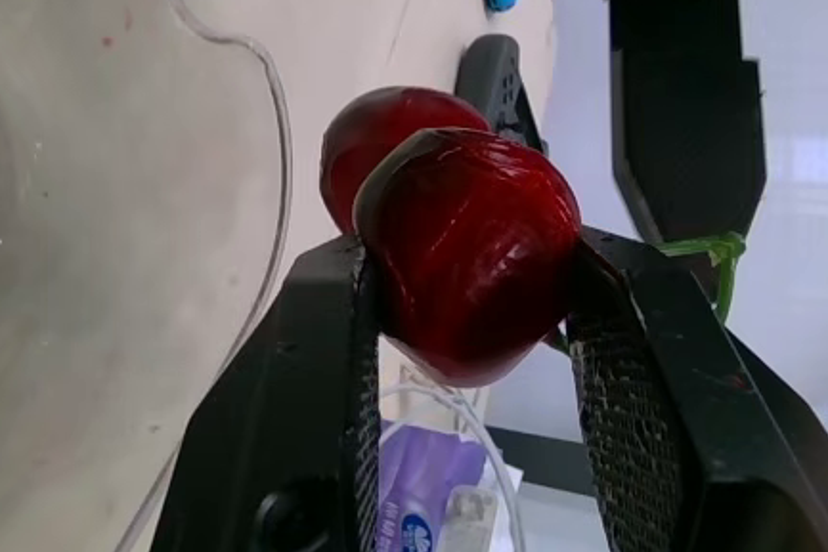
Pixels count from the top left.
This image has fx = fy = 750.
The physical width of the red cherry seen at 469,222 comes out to 2.9 cm.
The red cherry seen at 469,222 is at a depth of 8.5 cm.
